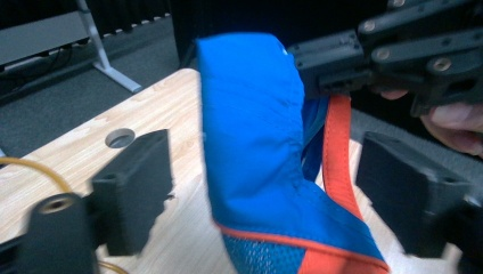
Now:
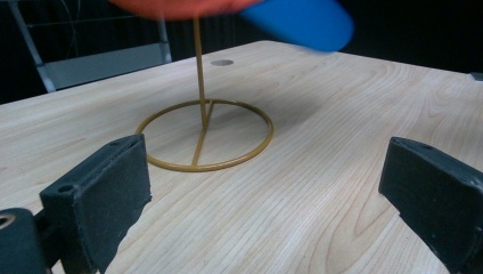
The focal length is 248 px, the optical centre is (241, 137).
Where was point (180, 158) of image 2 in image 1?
out of view
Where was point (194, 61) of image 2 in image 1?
[83, 134]
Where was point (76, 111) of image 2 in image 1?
out of view
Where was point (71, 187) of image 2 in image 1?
on the gripper
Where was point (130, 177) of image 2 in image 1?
on the gripper
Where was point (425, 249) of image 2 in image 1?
out of view
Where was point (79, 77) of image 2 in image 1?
out of view
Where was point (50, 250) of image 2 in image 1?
on the gripper
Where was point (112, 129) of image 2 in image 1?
out of view
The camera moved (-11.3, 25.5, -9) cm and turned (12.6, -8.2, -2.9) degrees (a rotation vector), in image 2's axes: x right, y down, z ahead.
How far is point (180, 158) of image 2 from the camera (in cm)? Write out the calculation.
Same point in image 1: out of view, so can't triangulate
Depth by eye ≈ 25.0 cm
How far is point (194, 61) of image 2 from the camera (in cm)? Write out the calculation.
Same point in image 1: (83, 134)
Lens distortion: small
With the camera's turn undone = (83, 134) rotated by (-12.6, 8.2, 2.9) degrees = (126, 181)
Disparity in y = 181 - 61 = 120 px
Pixels from centre = 181 - 137 = 44 px
Depth = (focal length · move down - pixels from centre · move ahead) / disparity = (248 · 25.5 - 44 · (-9)) / 120 = (6324 - (-396)) / 120 = 6720 / 120 = 56.0 cm
